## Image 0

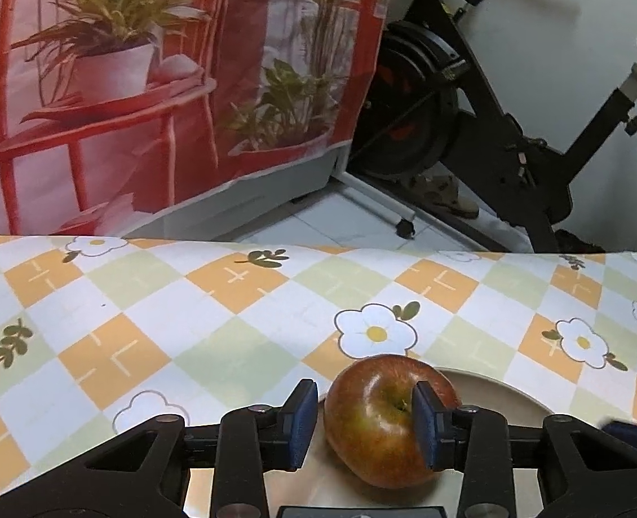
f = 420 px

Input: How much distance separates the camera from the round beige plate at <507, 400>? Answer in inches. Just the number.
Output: 8.7
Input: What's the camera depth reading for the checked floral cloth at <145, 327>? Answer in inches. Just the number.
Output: 10.2
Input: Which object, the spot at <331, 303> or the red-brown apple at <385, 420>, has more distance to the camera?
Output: spot at <331, 303>
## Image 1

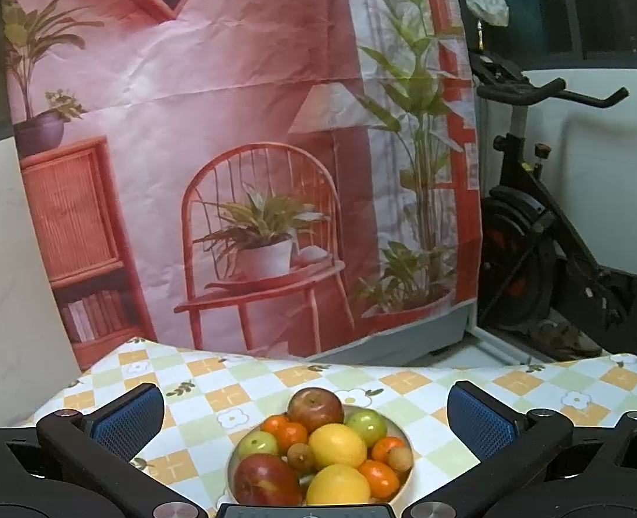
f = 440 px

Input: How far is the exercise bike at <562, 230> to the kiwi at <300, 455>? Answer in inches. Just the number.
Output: 44.4
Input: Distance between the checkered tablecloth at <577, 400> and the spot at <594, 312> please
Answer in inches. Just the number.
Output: 31.9
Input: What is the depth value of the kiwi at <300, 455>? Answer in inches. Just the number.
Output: 15.4
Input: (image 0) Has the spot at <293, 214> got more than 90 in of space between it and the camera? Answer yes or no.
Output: No
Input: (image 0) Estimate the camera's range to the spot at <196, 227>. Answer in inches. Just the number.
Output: 37.2
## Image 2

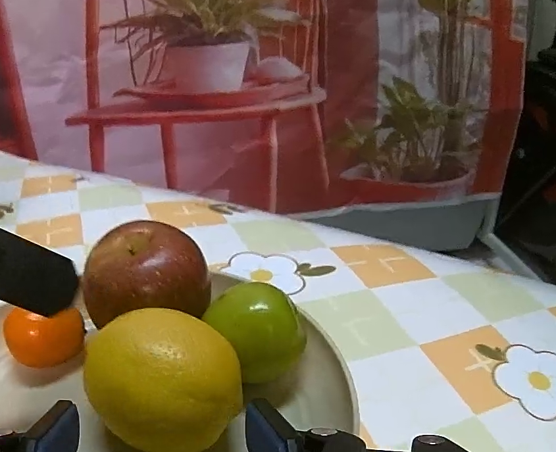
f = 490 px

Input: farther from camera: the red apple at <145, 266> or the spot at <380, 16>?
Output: spot at <380, 16>
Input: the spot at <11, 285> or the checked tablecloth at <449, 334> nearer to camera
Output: spot at <11, 285>
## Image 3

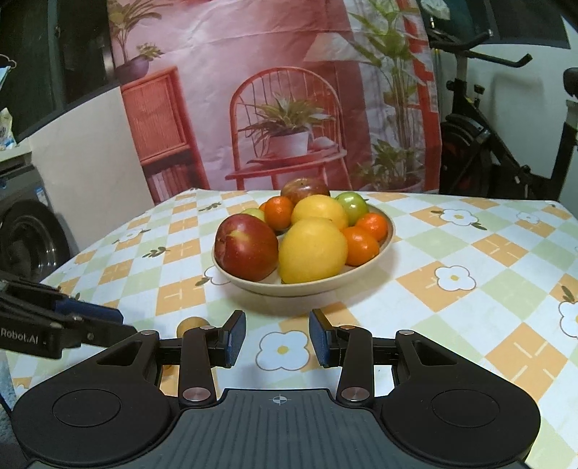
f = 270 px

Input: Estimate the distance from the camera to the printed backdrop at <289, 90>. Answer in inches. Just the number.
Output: 32.2
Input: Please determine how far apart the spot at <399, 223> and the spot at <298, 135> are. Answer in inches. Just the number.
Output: 27.5
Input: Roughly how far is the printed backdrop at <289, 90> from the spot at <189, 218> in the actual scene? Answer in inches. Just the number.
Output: 25.0
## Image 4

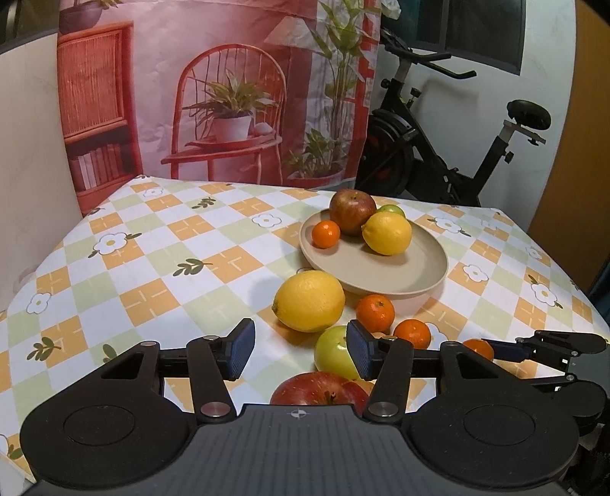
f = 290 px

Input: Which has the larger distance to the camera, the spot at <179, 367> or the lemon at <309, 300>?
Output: lemon at <309, 300>
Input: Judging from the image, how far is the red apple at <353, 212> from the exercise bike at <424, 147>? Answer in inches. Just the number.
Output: 42.5
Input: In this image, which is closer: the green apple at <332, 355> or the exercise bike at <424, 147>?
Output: green apple
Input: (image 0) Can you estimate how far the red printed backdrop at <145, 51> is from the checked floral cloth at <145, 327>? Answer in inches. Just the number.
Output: 21.6
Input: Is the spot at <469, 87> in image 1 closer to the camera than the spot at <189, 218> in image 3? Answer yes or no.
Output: No
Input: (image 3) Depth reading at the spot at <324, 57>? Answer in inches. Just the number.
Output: 30.5
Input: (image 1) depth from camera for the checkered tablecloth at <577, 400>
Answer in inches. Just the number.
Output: 18.3
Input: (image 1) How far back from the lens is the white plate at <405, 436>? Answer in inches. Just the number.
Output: 17.1
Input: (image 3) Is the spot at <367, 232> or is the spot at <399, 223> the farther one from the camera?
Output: spot at <399, 223>
